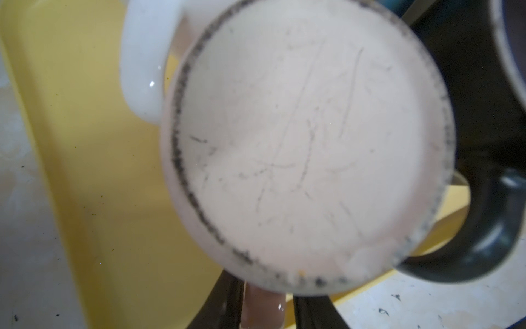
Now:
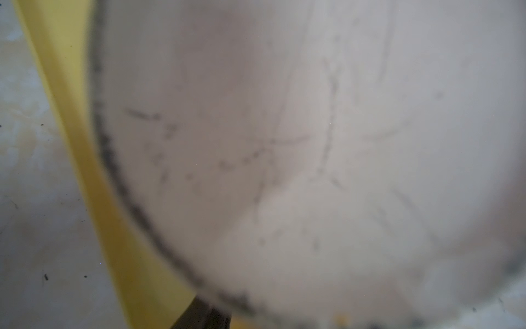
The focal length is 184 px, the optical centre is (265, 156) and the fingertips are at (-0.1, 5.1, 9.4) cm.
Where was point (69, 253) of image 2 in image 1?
[42, 291]
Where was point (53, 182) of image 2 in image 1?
[30, 221]
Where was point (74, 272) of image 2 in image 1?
[45, 310]
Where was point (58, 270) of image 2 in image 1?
[30, 309]
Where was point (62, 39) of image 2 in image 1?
[47, 88]
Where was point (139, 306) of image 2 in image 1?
out of view
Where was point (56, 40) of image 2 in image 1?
[42, 90]
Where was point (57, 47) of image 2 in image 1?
[43, 96]
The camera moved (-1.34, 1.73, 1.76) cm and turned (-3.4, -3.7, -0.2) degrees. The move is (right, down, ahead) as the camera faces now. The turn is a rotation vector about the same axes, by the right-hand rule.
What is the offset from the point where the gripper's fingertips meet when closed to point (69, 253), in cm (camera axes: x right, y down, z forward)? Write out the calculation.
In image 1: (42, 291)
Lens distortion: small, but non-square pixels can throw off triangulation
Depth ~ 11.8 cm
Right of the camera ~ -12.6 cm
Down from the camera ~ 5.8 cm
From the fingertips = (right, down, depth) - fingertips = (-12.6, 5.8, 11.8) - (-0.1, 5.1, 9.4) = (-12.5, 0.7, 2.4) cm
Between the fingers? no
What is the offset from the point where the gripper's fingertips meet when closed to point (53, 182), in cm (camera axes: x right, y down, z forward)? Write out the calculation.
In image 1: (30, 221)
Lens distortion: small, but non-square pixels can throw off triangulation
Depth ~ 11.8 cm
Right of the camera ~ -13.7 cm
Down from the camera ~ 1.5 cm
From the fingertips = (right, down, depth) - fingertips = (-13.7, 1.5, 11.8) - (-0.1, 5.1, 9.4) = (-13.6, -3.6, 2.4) cm
Between the fingers? no
